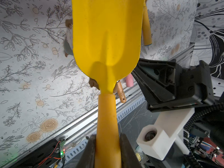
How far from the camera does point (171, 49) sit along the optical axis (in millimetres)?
476

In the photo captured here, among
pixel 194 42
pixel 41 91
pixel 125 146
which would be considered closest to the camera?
pixel 125 146

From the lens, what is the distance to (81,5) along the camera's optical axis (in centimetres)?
9.0

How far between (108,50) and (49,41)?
15.6cm

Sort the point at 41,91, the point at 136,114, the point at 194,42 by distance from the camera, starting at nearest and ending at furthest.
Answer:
the point at 41,91
the point at 136,114
the point at 194,42

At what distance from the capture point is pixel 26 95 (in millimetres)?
191

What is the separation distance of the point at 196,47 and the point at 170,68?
2.101 feet

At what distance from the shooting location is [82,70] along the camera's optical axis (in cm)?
9.4

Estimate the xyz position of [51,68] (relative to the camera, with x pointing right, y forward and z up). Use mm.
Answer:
(-135, 202, 32)

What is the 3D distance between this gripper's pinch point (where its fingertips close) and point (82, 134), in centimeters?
25.8

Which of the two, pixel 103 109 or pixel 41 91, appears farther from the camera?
pixel 41 91

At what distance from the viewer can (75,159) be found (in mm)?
330

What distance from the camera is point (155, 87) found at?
0.14 m

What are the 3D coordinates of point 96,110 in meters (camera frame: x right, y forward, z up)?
(-0.054, 0.319, -0.086)

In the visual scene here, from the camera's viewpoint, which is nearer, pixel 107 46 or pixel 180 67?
pixel 107 46

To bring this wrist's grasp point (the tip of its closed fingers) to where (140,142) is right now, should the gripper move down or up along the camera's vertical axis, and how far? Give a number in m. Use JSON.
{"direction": "down", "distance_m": 0.022}

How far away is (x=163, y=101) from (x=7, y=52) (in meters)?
0.28

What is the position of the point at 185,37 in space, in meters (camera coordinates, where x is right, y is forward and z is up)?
(0.378, 0.513, 0.228)

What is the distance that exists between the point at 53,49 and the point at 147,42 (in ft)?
0.90

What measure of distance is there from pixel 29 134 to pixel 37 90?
0.11 meters

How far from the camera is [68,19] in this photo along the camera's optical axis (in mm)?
193

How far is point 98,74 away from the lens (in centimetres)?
9.9

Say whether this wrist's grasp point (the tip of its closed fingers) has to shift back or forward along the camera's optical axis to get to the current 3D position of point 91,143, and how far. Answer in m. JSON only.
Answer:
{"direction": "back", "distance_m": 0.017}

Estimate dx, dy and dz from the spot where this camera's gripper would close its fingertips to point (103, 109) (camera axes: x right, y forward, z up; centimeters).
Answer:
(-0.2, -0.9, 2.9)

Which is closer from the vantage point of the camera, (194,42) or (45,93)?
(45,93)

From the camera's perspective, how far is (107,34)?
0.333 feet

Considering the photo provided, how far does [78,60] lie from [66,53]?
14.2cm
